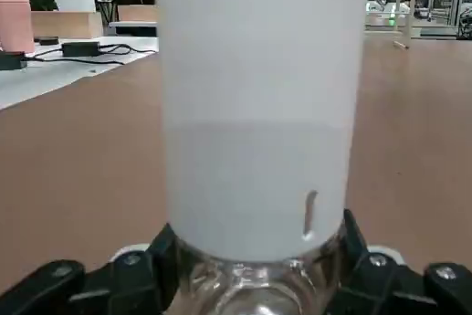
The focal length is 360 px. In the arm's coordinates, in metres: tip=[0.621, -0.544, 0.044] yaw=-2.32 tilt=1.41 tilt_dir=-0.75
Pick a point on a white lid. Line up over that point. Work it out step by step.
White lid: at (260, 66)
Going straight down, the gripper lands at: (267, 304)
Offset right in the picture ≈ 0.003 m
Offset up in the picture ≈ -0.047 m, after correcting for the viewing angle (in raw pixels, the point is above the landing spot)
Picture right, in the arm's axes = (cos(yaw), sin(yaw)) = (cos(-2.32), sin(-2.32)) = (-0.681, -0.732)
Picture up, in the arm's axes = (-sin(yaw), cos(yaw)) = (0.732, -0.681)
Move = offset right * picture right + offset up * picture up = 0.003 * (-0.681, -0.732) + (-0.047) * (0.732, -0.681) = (-0.036, 0.030) m
New position = tip + move = (0.621, -0.544) + (-0.036, 0.030) = (0.585, -0.514) m
Length of the move = sqrt((-0.036)^2 + 0.030^2) = 0.047 m
Lined up before the move (within 0.02 m)? 0.047 >= 0.02, so no
